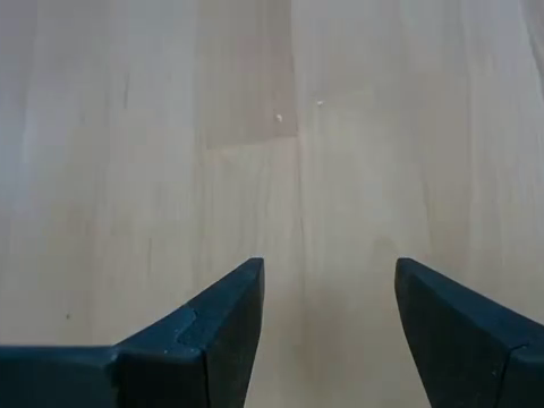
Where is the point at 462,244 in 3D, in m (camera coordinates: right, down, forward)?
(0.068, 0.014, 0.126)

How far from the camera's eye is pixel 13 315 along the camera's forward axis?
16.8 centimetres

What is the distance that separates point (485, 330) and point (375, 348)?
2.81 inches

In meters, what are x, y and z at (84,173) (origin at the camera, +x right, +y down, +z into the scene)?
(-0.088, -0.014, 0.177)

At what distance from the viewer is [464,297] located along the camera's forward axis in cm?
7.5

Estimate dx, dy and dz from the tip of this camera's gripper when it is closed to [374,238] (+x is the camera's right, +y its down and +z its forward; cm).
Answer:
(2.2, -0.7, 2.7)

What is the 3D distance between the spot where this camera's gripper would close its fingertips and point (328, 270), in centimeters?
2.9

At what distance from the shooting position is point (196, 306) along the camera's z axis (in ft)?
0.243

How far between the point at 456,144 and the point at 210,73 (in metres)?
0.112

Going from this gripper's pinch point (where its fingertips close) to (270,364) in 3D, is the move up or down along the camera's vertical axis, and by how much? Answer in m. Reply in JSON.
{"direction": "down", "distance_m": 0.039}

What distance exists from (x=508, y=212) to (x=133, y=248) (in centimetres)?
14.9

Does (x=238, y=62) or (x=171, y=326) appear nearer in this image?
(x=171, y=326)

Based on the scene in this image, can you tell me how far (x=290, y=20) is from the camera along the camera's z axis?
16.7cm

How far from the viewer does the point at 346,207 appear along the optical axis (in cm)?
14.1

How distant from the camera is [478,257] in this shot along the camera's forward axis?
124 millimetres

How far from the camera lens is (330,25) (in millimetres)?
161

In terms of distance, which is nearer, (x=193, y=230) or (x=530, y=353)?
(x=530, y=353)

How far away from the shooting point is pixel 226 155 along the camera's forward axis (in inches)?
6.29

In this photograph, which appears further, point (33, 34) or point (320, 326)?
point (33, 34)

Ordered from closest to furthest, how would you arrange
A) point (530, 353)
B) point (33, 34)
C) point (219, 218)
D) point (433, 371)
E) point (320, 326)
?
point (530, 353), point (433, 371), point (320, 326), point (219, 218), point (33, 34)

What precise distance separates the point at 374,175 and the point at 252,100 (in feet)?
0.208

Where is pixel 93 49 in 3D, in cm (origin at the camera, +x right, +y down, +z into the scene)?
(-9.1, -8.0, 19.4)

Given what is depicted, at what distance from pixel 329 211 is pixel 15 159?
0.160m

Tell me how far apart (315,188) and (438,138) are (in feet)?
0.167

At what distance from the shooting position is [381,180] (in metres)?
0.140

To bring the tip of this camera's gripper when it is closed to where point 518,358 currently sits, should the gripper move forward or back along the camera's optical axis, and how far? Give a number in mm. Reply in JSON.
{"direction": "back", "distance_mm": 56}

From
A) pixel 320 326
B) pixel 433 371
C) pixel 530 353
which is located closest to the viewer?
pixel 530 353
